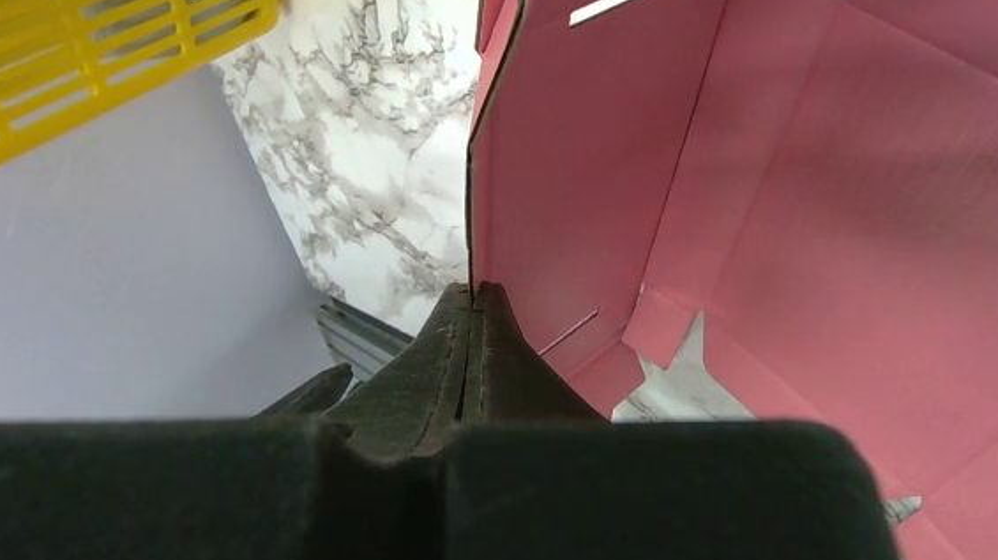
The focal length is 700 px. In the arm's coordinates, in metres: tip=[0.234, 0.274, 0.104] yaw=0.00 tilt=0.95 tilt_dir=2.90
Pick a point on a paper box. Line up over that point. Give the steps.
Paper box: at (771, 152)
Going straight down, the gripper lands at: (733, 162)
Gap right in the picture ≈ 0.009 m
Gap up in the picture ≈ 0.008 m
Picture right, in the arm's axes = (cos(yaw), sin(yaw)) = (cos(0.00), sin(0.00)) = (1.000, 0.000)
Picture up, in the arm's axes = (-sin(yaw), cos(yaw)) = (0.000, 1.000)
Move = gap right × picture right + gap up × picture up = 0.009 × (1.000, 0.000) + 0.008 × (0.000, 1.000) = (0.009, 0.008) m
Target = tip + move = (0.234, 0.274) + (0.009, 0.008) = (0.243, 0.282) m
Length of the move = √(0.009² + 0.008²) = 0.012 m
Lined up before the move (within 0.02 m)? 0.012 < 0.02, so yes
